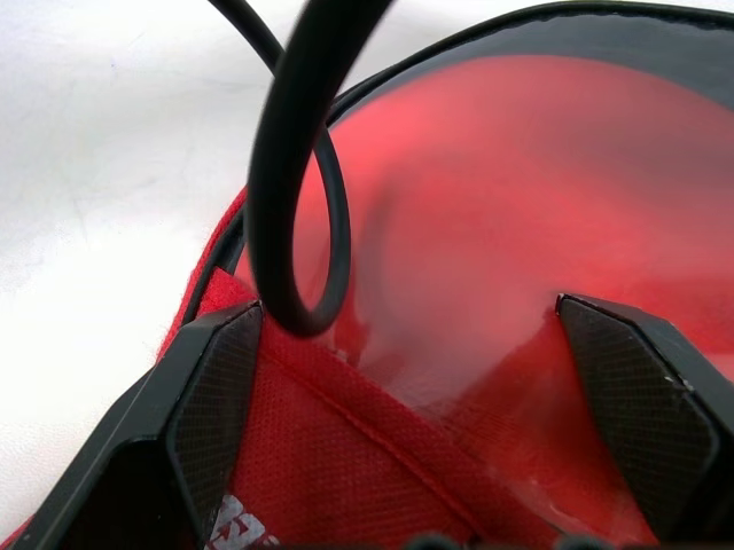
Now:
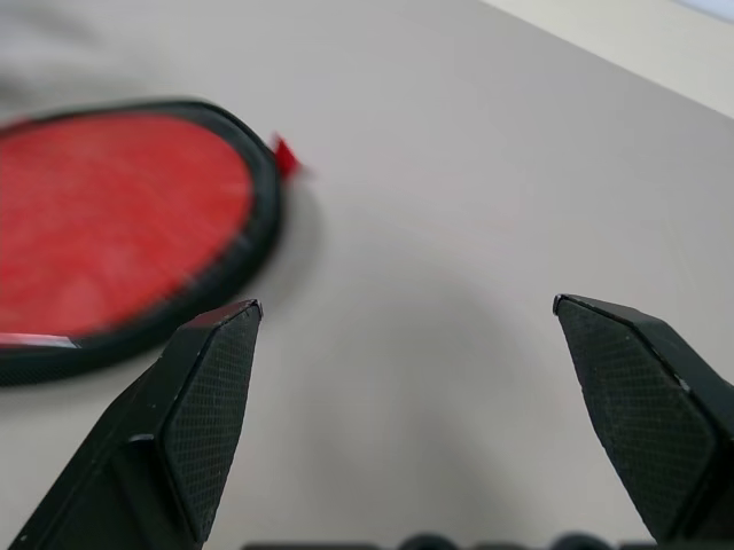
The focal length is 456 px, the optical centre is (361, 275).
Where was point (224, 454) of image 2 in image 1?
on the gripper
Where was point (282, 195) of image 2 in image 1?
out of view
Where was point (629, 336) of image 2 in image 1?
on the gripper
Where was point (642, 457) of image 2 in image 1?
on the gripper
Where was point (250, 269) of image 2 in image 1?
out of view
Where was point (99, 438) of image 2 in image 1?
on the gripper
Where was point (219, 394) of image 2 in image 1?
on the gripper
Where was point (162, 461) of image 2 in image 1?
on the gripper
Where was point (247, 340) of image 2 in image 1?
on the gripper
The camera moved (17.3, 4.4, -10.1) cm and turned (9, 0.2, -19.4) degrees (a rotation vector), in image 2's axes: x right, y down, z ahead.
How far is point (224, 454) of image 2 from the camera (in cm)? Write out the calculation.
In image 1: it moves with the camera, so can't triangulate
Depth ≈ 8.0 cm
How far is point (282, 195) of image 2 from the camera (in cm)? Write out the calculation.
In image 1: out of view, so can't triangulate
Depth ≈ 24.7 cm
